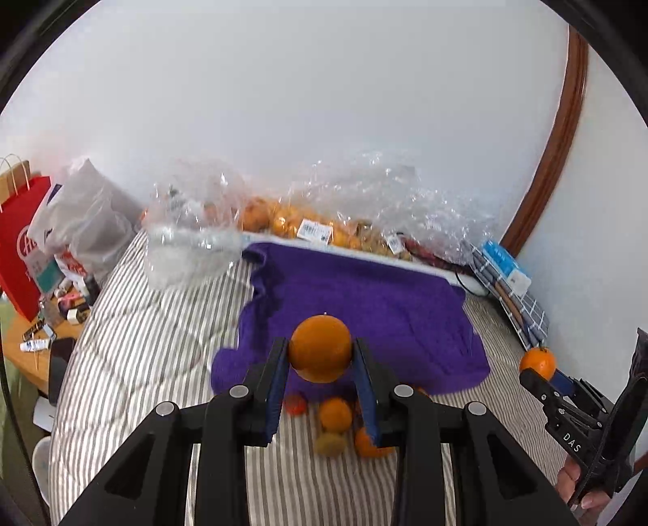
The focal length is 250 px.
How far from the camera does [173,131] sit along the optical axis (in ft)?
1.168

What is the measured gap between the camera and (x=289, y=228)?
0.441 m

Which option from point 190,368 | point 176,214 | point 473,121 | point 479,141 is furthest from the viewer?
point 479,141

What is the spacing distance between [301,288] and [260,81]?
1.231 ft

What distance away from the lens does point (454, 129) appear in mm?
423

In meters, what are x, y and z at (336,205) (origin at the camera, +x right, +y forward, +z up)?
(0.032, 0.471, 0.146)

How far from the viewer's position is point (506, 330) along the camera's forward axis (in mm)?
427

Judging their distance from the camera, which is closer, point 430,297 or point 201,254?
point 201,254

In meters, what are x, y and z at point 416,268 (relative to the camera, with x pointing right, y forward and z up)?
(0.172, 0.423, 0.021)

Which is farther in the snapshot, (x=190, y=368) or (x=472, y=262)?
(x=472, y=262)

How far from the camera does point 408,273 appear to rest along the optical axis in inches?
16.11

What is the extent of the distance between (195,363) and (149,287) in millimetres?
138

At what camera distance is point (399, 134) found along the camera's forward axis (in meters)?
0.431

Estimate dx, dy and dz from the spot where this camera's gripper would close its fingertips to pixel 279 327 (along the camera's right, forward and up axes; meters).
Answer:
(-0.049, 0.165, -0.023)

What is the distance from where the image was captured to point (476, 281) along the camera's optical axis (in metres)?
0.477

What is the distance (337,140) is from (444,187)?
0.940 ft

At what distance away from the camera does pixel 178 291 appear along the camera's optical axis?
296mm

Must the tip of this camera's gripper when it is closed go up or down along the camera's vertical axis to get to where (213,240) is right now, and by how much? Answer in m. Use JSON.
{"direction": "up", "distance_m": 0.087}

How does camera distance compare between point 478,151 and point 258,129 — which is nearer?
point 258,129

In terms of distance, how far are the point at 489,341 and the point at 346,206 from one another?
1.263ft

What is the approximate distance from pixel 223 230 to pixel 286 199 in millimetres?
163

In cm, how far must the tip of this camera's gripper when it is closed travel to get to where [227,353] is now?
12.4

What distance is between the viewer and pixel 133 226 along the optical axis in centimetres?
44.4

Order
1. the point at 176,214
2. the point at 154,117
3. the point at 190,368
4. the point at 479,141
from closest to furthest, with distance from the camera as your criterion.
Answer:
1. the point at 190,368
2. the point at 176,214
3. the point at 154,117
4. the point at 479,141

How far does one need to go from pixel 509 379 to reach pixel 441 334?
0.570 ft

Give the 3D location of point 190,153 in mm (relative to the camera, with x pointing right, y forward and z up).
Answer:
(-254, 396, 249)

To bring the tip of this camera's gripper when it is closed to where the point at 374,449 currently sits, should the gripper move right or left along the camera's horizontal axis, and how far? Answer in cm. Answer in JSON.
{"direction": "right", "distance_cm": 5.1}
